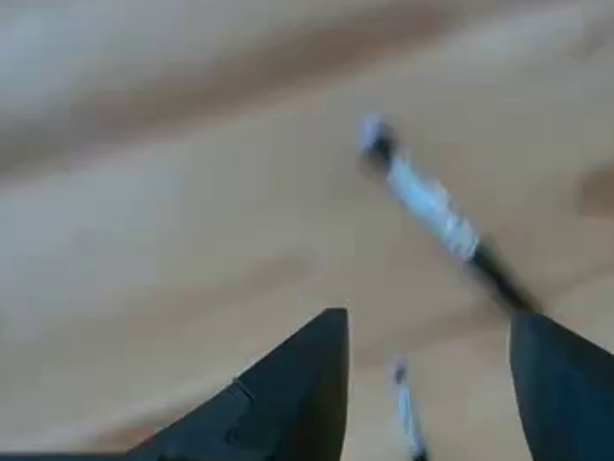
[request] does the surface at column 452, row 52 sit further than 30 cm away from the lens
[reply] No.
[request] how far apart the surface at column 146, row 426 and the surface at column 477, row 196
[reply] 14.8 cm.
[request] Which is the far one, the surface at column 477, row 196 or the surface at column 146, row 426?
[reply] The surface at column 146, row 426.
[request] Checking: how far is the surface at column 210, row 152 from my camera right now?
[reply] 18.8 cm.
[request] What's the depth of the surface at column 255, row 72 in this frame?
[reply] 17.9 cm.
[request] How far away does the surface at column 189, row 130 sit from the point where this was shot?
[reply] 18.5 cm.
